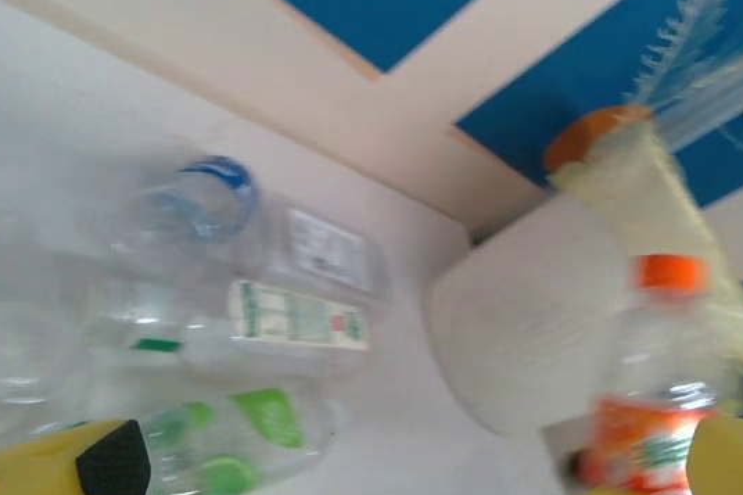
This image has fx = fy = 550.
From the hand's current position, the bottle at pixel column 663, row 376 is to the right.
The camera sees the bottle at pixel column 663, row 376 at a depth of 25 cm.
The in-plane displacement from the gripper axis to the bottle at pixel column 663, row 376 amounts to 11 cm right and 9 cm down.
